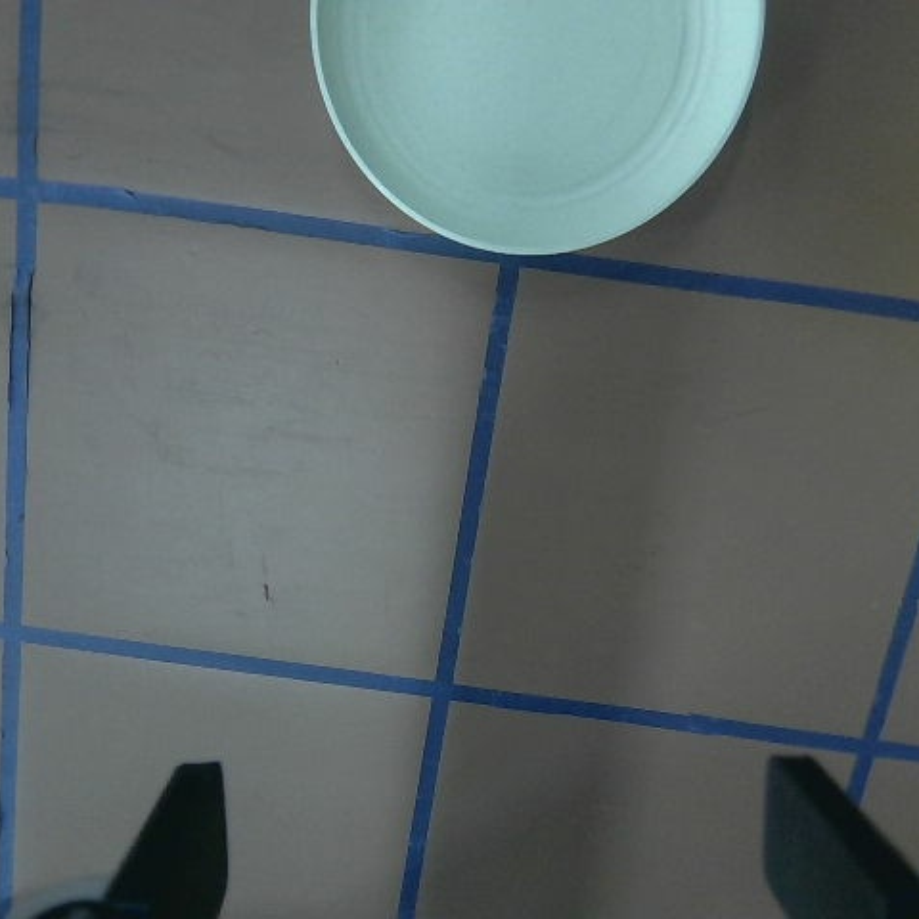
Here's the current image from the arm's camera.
[INFO] lateral correction for the pale green plate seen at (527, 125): right
[INFO] fingertip approach offset of the pale green plate (mm): 281
[INFO] required vertical TCP shift to the pale green plate, wrist frame (mm): up 189
